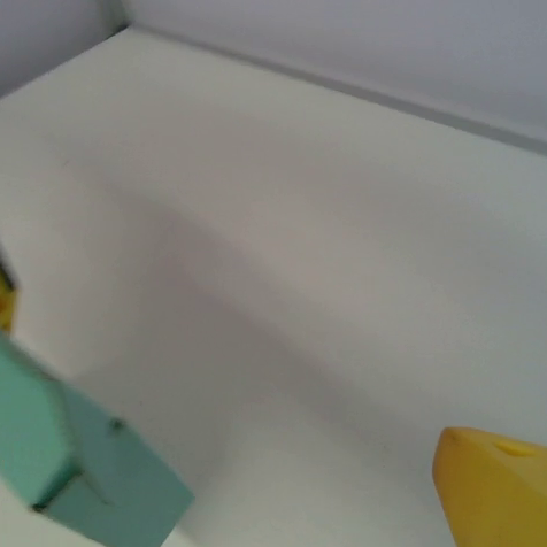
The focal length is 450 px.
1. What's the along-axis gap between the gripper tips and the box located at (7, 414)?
~51mm
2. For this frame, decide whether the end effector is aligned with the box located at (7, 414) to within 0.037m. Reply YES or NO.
NO
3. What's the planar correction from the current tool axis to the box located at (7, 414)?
75mm to the left and 40mm down
